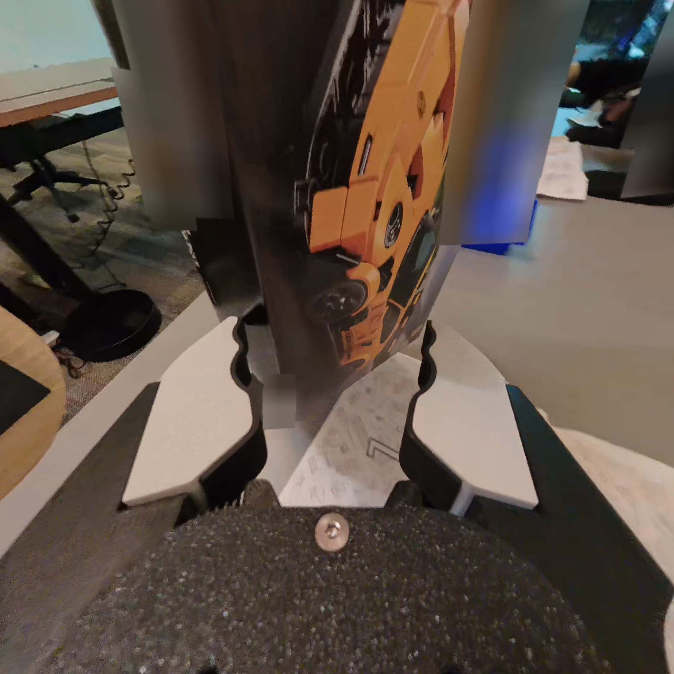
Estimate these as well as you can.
> How far does the spot at (225, 501) lie from the point of view of this shot? (Unit: inches) Return JSON.
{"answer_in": 2.7}
> What's the depth of the spot at (263, 175) in this frame? (Unit: inches) Return JSON.
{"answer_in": 2.9}
> Depth estimate for the spot at (16, 83), please. (Unit: inches) Return JSON.
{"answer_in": 46.9}
> Tell me the depth offset from the spot at (44, 631) to the spot at (87, 240). (Unit: inches) Return JSON.
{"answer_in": 68.3}
> From this vantage point, how far off is the spot at (363, 303)? (Unit: inches) Return JSON.
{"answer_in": 5.1}
